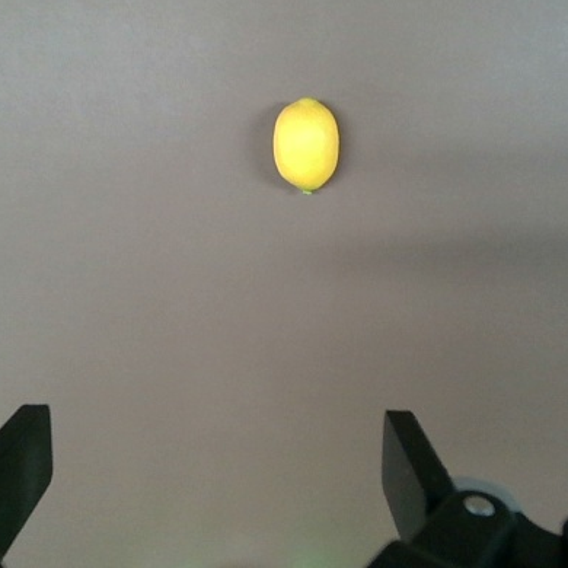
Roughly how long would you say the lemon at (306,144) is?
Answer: 9.0 cm
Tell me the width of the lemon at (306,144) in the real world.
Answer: 6.3 cm
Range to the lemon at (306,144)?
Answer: 52.2 cm
